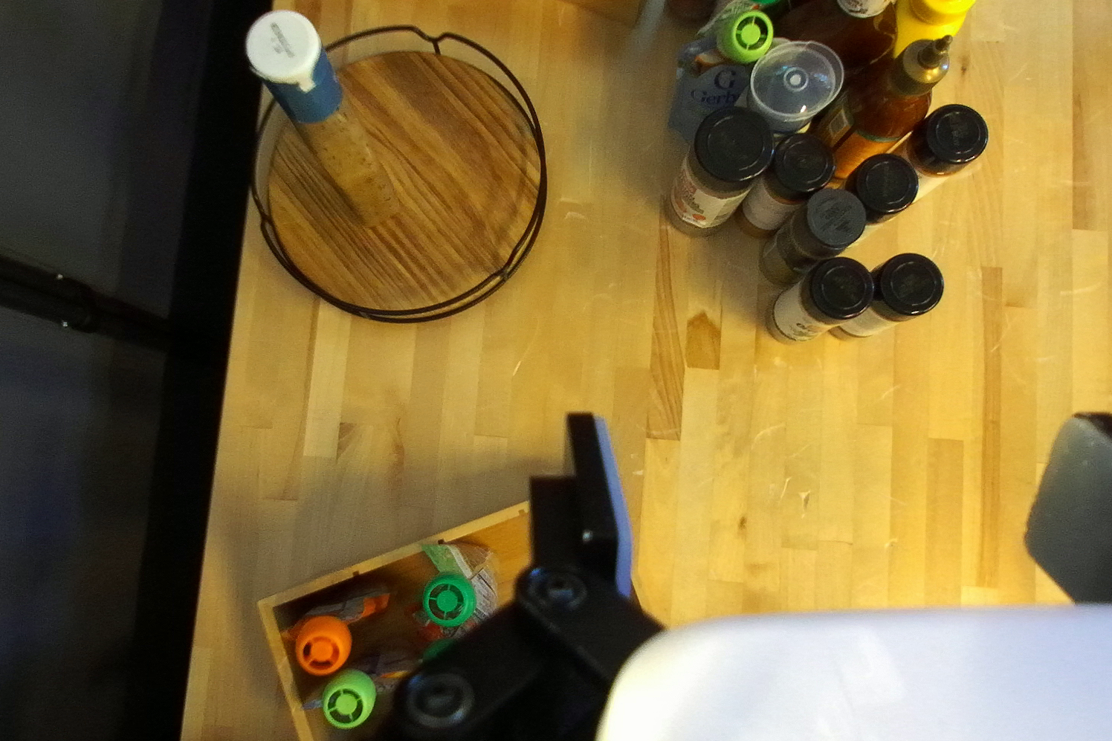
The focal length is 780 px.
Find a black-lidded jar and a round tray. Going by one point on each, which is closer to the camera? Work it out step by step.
Black-lidded jar: pixel (823, 227), depth ≈ 54.0 cm
Round tray: pixel (417, 267), depth ≈ 64.0 cm
Compare the depths: 54.0 < 64.0
Closer to the camera: black-lidded jar
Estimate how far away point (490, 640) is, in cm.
10.4
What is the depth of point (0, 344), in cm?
61.9
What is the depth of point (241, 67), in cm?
94.6
